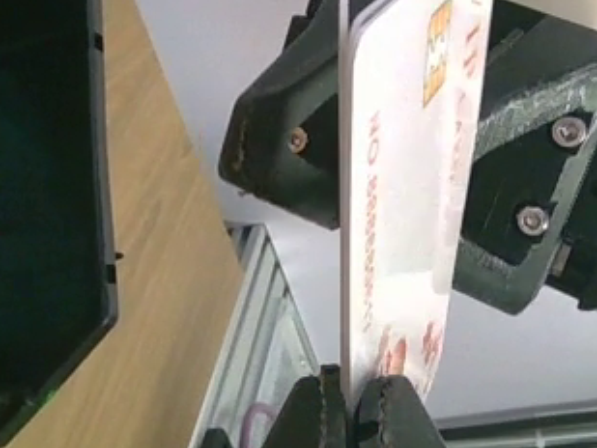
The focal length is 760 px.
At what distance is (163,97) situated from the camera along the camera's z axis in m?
0.527

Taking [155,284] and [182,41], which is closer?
[155,284]

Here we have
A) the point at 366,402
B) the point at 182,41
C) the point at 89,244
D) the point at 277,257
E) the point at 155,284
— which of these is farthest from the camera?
the point at 277,257

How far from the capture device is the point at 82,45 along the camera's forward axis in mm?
289

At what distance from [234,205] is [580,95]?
511 mm

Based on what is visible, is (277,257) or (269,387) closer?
(269,387)

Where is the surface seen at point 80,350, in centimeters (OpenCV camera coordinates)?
(-7.6, 4.4, 27.8)

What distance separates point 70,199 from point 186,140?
0.898ft

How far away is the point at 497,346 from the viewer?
0.711 metres

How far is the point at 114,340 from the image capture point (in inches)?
16.86

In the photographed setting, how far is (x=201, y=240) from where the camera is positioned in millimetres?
558

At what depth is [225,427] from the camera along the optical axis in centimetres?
54.9

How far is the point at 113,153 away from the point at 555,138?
13.27 inches

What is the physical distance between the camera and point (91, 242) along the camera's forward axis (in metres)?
0.281

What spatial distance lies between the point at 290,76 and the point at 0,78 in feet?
0.682

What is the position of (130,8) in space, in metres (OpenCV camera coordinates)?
(-0.110, -0.142, 0.496)

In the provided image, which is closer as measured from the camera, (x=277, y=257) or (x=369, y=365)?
(x=369, y=365)

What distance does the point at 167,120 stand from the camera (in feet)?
1.737

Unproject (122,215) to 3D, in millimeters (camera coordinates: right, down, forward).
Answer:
(-103, -6, 454)

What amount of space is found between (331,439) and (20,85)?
25.4 centimetres

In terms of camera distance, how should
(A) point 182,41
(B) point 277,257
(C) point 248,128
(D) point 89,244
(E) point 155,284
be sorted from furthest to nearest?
(B) point 277,257 → (A) point 182,41 → (E) point 155,284 → (D) point 89,244 → (C) point 248,128

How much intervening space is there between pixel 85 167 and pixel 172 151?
247mm

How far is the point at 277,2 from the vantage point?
54.9 cm
